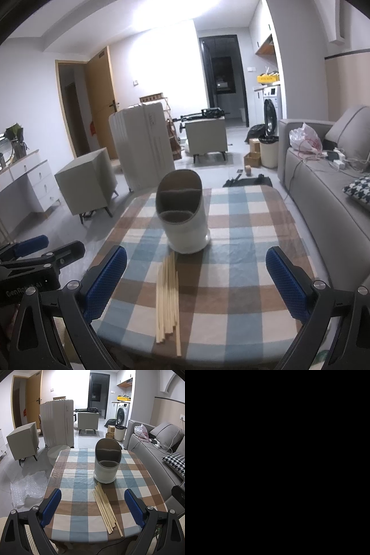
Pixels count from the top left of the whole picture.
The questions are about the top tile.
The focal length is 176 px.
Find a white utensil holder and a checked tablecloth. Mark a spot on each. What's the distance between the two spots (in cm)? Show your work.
White utensil holder: at (183, 216), depth: about 38.4 cm
Checked tablecloth: at (238, 256), depth: about 39.1 cm
Offset across the image: about 16.2 cm
Depth offset = 39.1 - 38.4 = 0.7 cm
Straight-line distance = sqrt(offset across the image^2 + depth offset^2) = sqrt(16.2^2 + 0.7^2) = 16.2 cm
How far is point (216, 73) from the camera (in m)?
4.338
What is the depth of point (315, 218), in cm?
70.4
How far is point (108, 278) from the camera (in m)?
0.087
